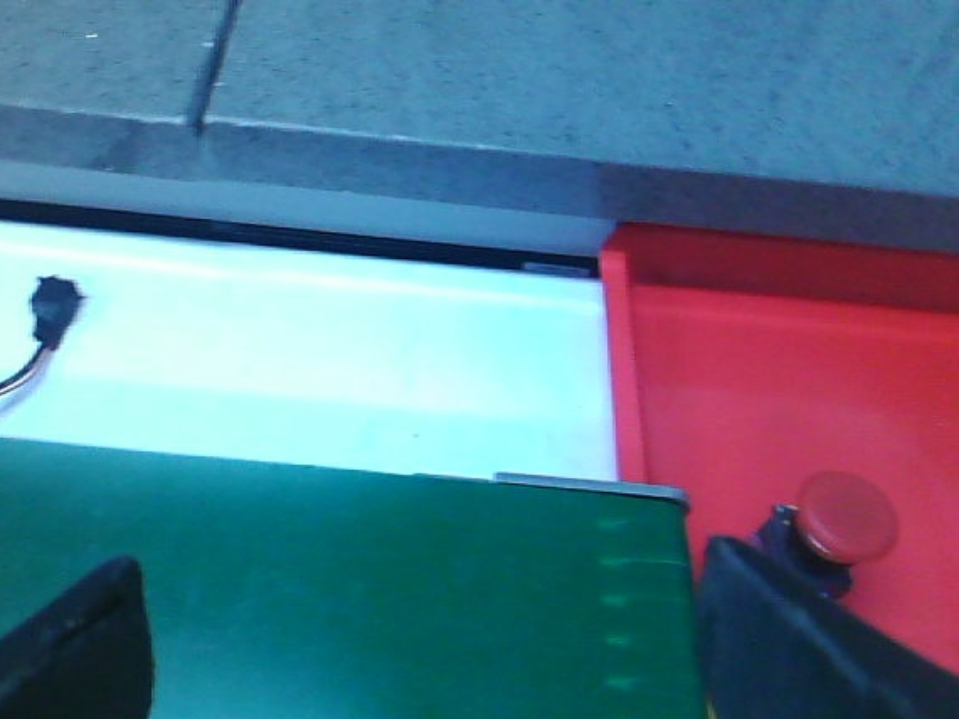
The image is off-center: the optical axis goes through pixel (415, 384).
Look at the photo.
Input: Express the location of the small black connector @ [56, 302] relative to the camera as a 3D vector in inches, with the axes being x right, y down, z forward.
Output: -7.5, -1.7, 17.4
